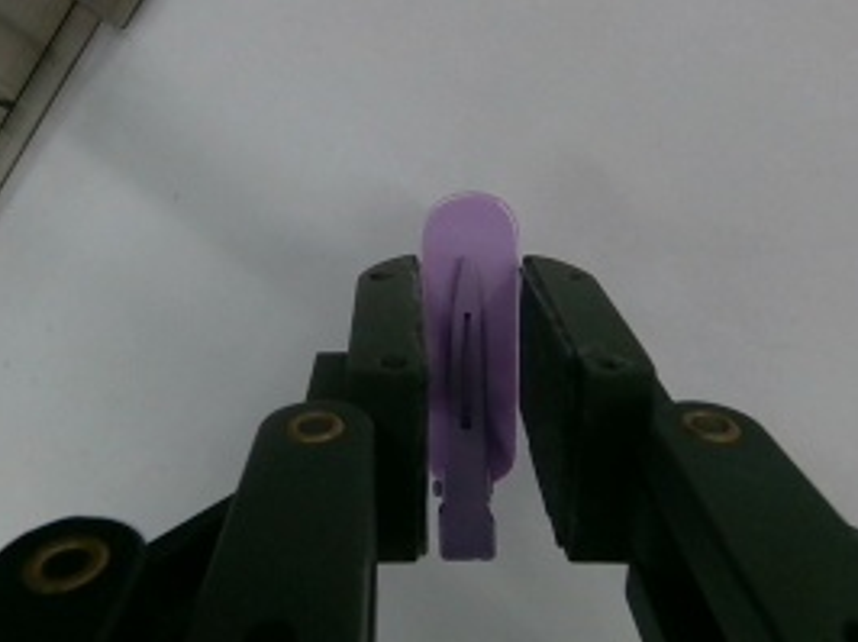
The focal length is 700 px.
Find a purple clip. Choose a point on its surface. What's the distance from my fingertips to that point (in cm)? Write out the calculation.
Where the fingertips would meet: pixel (470, 321), depth ≈ 11.2 cm
Purple clip: pixel (469, 256), depth ≈ 9.0 cm
Ahead = object depth - fingertip depth = 9.0 - 11.2 = -2.2 cm
Right of the fingertips ≈ -0.2 cm
Down from the fingertips ≈ -1.0 cm
Total distance = √(ahead² + right² + down²) = √((-2.2)² + (-0.2)² + (-1.0)²) = 2.4 cm
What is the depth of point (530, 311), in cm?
8.8
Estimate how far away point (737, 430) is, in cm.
7.1
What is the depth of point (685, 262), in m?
0.132
